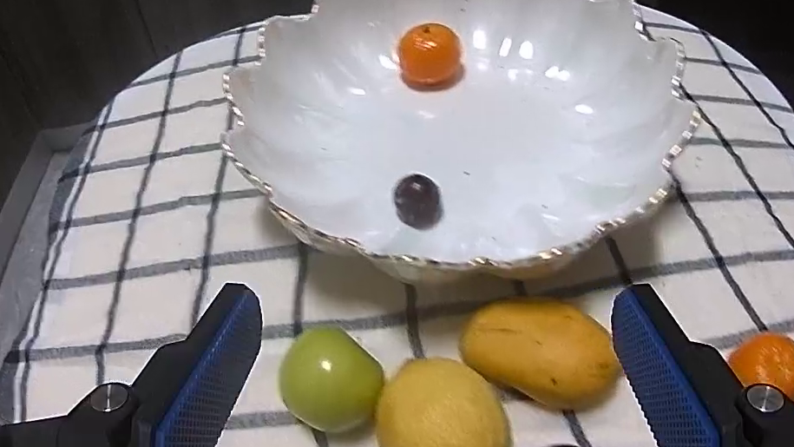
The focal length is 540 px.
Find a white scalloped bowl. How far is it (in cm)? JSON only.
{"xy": [322, 115], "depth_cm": 36.6}
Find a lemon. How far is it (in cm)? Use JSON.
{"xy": [441, 430], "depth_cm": 18.0}
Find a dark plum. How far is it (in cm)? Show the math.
Location: (417, 200)
Endpoints: (413, 173), (422, 230)
Size in pixels = √((422 − 413)² + (230 − 173)²) = 58 px
True size ≈ 3.3 cm
Distance = focal length × true size ÷ size in pixels = 540 × 3.3 ÷ 58 = 30.7 cm
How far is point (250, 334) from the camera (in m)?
0.09
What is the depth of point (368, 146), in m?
0.35
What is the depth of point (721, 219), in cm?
30.4
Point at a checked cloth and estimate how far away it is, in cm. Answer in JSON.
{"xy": [148, 185], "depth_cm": 34.2}
